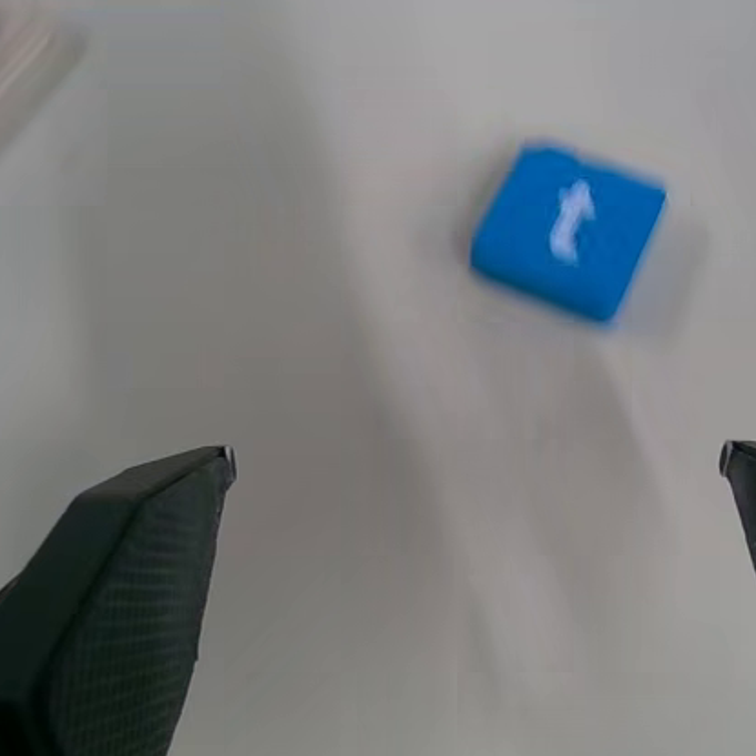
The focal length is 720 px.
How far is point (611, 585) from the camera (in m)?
0.146
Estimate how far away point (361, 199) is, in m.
0.180
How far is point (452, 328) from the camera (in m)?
0.168
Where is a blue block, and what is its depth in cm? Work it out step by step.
Pixel: (569, 226)
Edge pixels: (496, 199), (637, 258)
Apparent span = sqrt((637 - 496)^2 + (258 - 199)^2) = 153 px
True span: about 3.5 cm
Distance from the camera = focal length * true span / apparent span = 720 * 3.5 / 153 = 16.5 cm
